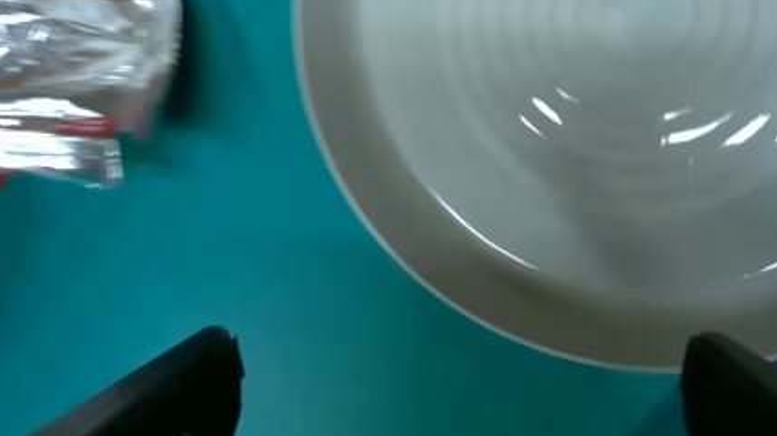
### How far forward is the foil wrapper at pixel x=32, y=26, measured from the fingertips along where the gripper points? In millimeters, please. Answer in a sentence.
To be level with the foil wrapper at pixel x=32, y=26, the gripper must still advance 102 mm.

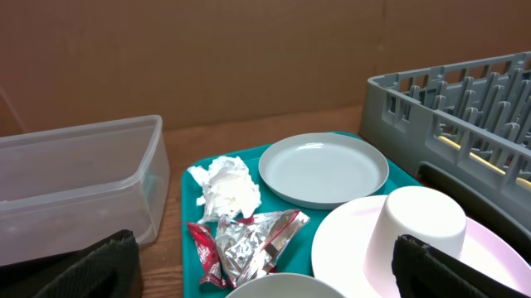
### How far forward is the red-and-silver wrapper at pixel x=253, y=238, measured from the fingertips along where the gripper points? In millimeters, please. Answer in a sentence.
To be level with the red-and-silver wrapper at pixel x=253, y=238, the gripper must still advance 137 mm.

